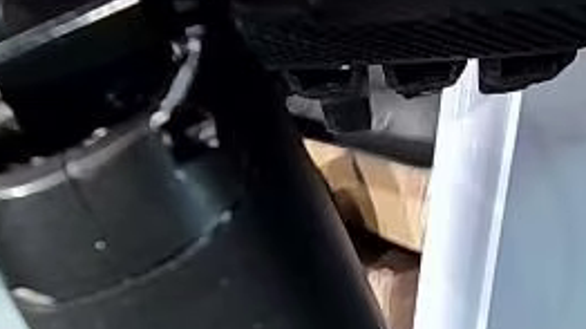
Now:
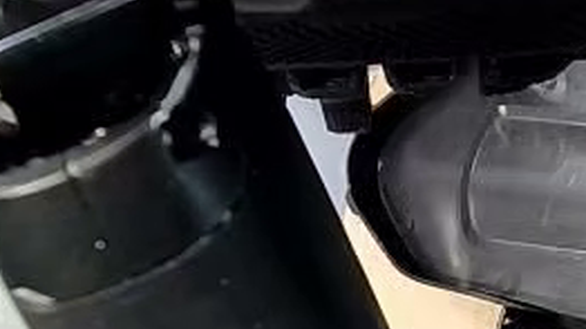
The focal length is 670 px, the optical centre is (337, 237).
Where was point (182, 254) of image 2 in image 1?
on the gripper
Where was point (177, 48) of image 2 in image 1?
on the gripper
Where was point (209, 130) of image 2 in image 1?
on the gripper
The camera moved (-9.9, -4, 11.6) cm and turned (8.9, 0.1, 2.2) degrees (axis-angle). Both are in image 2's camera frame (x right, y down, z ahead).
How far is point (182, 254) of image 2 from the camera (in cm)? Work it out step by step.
In image 1: it moves with the camera, so can't triangulate
Estimated depth ≈ 5.7 cm
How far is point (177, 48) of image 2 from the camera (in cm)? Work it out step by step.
In image 1: it moves with the camera, so can't triangulate
Estimated depth ≈ 5.7 cm
